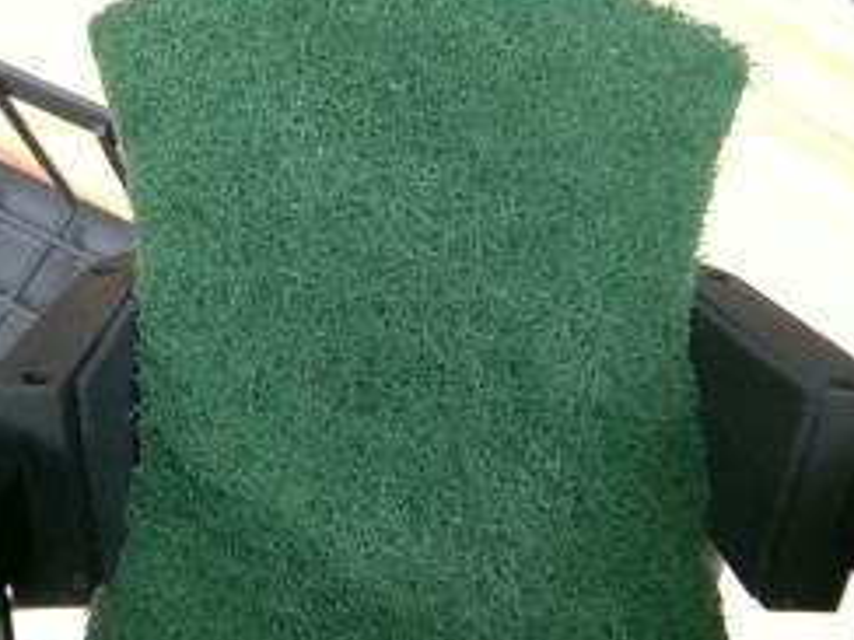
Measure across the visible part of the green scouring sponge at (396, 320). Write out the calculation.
Actual size ≈ 5.5 cm
Edges: (140, 319), (686, 322)
Size in pixels = √((686 - 140)² + (322 - 319)²) = 546 px
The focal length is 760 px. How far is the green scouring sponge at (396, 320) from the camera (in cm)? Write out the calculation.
Distance from the camera = focal length × actual size / size in pixels = 760 × 5.5 / 546 = 7.7 cm
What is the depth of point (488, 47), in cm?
6.9
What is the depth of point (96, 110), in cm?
14.6
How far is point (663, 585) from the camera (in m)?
0.074
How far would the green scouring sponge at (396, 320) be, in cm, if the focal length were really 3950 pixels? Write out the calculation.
Distance from the camera = focal length × actual size / size in pixels = 3950 × 5.5 / 546 = 39.8 cm
